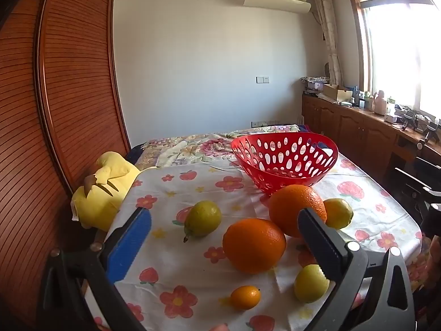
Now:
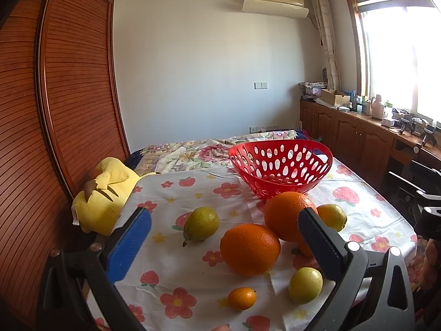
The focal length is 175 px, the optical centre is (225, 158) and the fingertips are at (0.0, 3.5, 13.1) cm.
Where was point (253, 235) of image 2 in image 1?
[258, 230]
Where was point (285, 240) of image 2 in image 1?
[291, 235]
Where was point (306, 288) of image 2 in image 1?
[312, 286]
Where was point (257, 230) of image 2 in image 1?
[261, 225]
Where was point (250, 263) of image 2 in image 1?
[254, 260]
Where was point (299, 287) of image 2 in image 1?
[306, 285]
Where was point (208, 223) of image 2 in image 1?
[209, 218]
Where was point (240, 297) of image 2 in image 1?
[244, 296]
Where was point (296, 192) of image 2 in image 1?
[302, 185]
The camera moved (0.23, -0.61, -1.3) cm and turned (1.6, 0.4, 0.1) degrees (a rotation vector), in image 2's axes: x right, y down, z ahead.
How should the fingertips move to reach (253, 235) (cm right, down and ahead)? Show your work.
Same point in image 1: (258, 230)
Lens distortion: small
With the camera's turn undone = (258, 230) rotated by (-1.6, -0.4, -0.1) degrees = (257, 236)
Disparity in x = 257 − 253 = 4 px, too small to triangulate
Depth ≈ 21.6 cm
Right of the camera ≈ 3.8 cm
Down from the camera ≈ 10.2 cm
Offset = (right, down, depth) − fingertips = (3.8, 10.2, 21.6) − (0.0, 3.5, 13.1) = (3.8, 6.7, 8.5) cm
Is that point where the fingertips would close? no
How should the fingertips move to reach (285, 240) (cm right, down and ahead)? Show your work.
Same point in image 1: (291, 235)
Lens distortion: too large to triangulate
Depth ≈ 23.6 cm
Right of the camera ≈ 9.3 cm
Down from the camera ≈ 12.5 cm
Offset = (right, down, depth) − fingertips = (9.3, 12.5, 23.6) − (0.0, 3.5, 13.1) = (9.3, 9.0, 10.5) cm
Is that point where the fingertips would close? no
